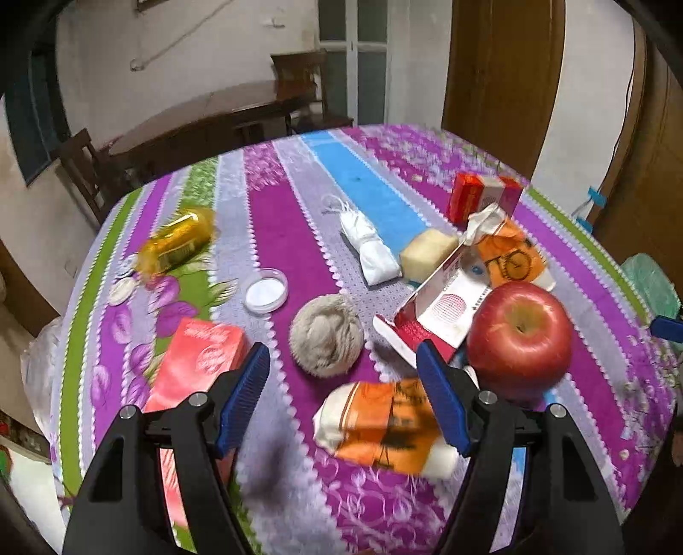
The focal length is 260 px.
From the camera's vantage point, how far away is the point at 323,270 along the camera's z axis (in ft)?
0.741

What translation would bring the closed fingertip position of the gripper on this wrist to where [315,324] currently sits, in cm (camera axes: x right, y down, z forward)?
(-1.4, -1.4, 0.4)

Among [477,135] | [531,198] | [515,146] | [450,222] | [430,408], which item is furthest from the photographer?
[477,135]

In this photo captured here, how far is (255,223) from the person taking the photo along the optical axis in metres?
0.275

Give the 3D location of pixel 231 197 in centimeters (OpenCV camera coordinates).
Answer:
(-15.2, -11.7, 31.8)

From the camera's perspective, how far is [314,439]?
13.8cm

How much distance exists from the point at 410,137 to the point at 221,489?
22.21 inches

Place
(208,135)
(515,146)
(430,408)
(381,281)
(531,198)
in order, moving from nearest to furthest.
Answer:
(430,408) < (381,281) < (531,198) < (208,135) < (515,146)

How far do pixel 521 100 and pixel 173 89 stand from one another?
2.425 metres

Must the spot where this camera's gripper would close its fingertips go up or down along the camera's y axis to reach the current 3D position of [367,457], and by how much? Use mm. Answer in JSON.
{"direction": "down", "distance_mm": 64}

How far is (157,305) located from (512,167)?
82.22 inches

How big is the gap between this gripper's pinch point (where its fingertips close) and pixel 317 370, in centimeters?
1.9

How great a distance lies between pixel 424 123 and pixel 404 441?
2.423 m

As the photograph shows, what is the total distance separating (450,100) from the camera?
1518mm

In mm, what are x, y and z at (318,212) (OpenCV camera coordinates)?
(-28, -79, 282)

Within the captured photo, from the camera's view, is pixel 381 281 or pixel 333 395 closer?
pixel 333 395

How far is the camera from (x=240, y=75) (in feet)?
4.413

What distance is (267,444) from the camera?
0.135m

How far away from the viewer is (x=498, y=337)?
0.122 meters

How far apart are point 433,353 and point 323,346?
0.057 m

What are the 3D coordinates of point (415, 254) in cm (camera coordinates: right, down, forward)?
(5.5, -2.3, 19.6)

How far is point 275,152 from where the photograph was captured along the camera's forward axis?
415 mm

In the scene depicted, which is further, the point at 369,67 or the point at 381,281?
the point at 369,67

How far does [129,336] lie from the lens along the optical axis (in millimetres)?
181

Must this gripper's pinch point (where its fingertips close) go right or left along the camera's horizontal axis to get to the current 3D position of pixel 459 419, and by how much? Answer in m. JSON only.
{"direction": "right", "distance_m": 0.035}

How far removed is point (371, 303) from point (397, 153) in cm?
31.0

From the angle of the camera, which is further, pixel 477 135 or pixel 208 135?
pixel 477 135
